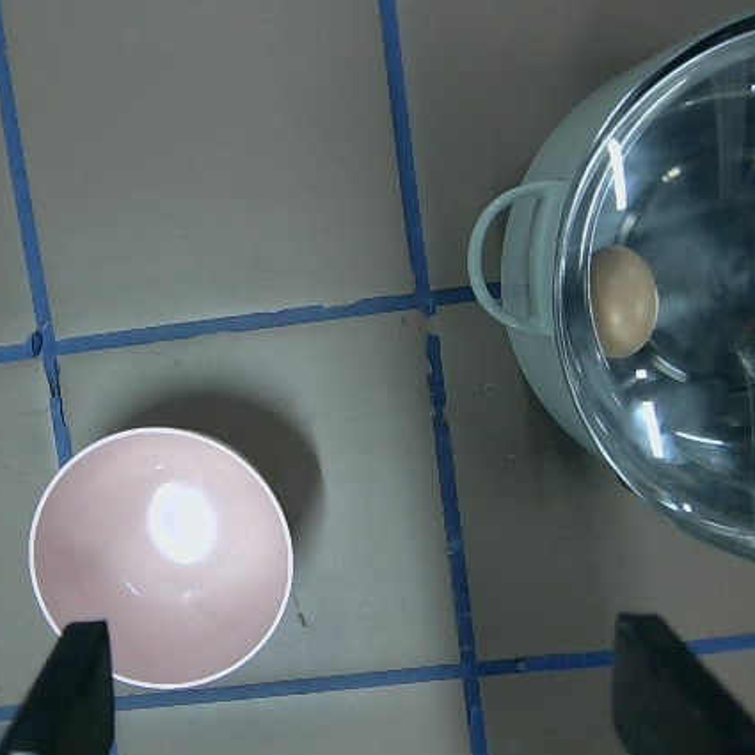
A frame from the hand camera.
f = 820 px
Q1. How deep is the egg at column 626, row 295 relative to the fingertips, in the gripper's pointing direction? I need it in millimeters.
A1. Approx. 270mm

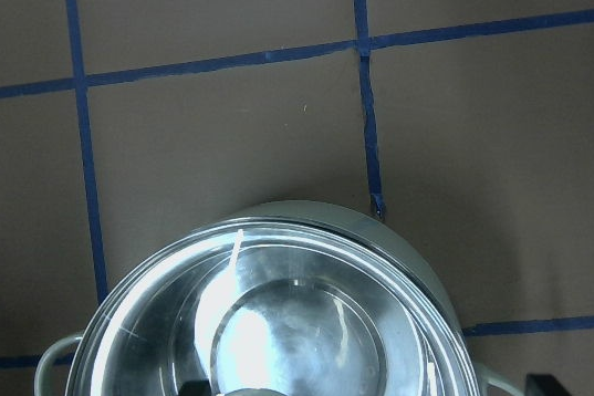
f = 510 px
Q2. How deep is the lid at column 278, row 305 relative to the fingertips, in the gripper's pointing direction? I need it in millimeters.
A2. Approx. 227mm

